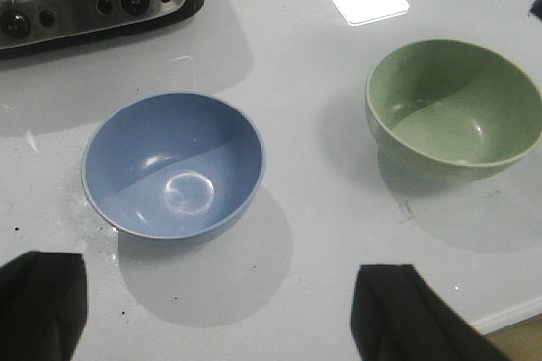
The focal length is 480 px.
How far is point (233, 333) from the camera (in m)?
0.34
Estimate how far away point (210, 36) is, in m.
0.52
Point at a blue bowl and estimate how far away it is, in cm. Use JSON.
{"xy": [174, 166], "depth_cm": 41.3}
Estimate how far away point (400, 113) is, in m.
0.44
